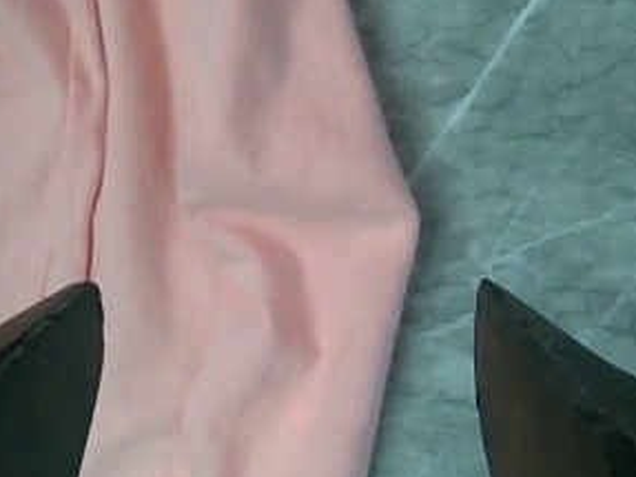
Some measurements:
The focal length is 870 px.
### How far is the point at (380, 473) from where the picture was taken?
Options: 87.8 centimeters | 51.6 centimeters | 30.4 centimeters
30.4 centimeters

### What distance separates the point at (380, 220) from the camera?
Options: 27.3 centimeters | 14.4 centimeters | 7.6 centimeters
27.3 centimeters

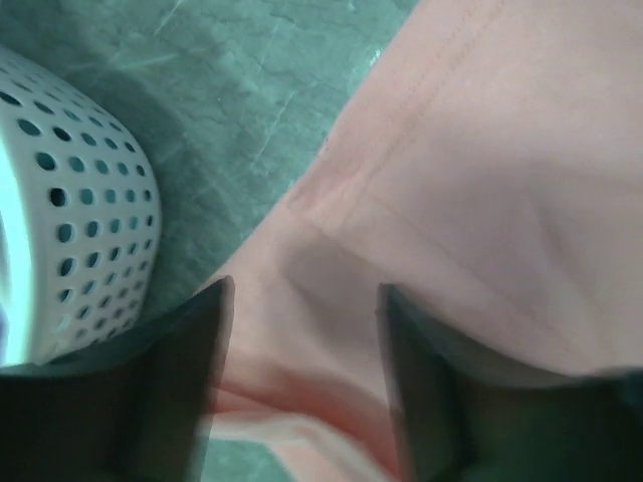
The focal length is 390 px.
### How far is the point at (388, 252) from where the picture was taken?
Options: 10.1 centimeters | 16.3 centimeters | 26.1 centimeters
16.3 centimeters

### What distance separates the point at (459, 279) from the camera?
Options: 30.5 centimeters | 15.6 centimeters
15.6 centimeters

